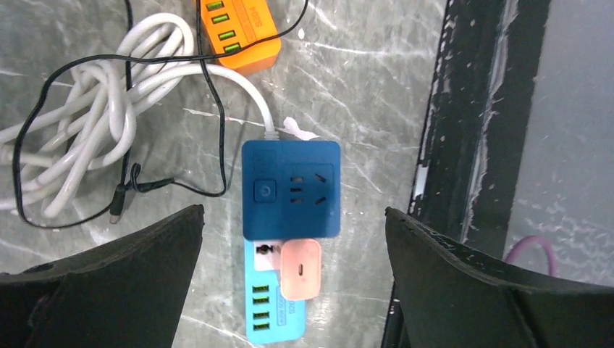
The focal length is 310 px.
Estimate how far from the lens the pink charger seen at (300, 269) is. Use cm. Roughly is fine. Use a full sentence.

In this image, the depth of the pink charger seen at (300, 269) is roughly 21 cm.

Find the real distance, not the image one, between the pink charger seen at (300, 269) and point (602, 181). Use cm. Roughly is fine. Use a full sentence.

Between the pink charger seen at (300, 269) and point (602, 181), the distance is 38 cm.

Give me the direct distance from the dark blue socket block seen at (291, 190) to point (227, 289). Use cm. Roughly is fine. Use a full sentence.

Taking depth into account, the dark blue socket block seen at (291, 190) and point (227, 289) are 14 cm apart.

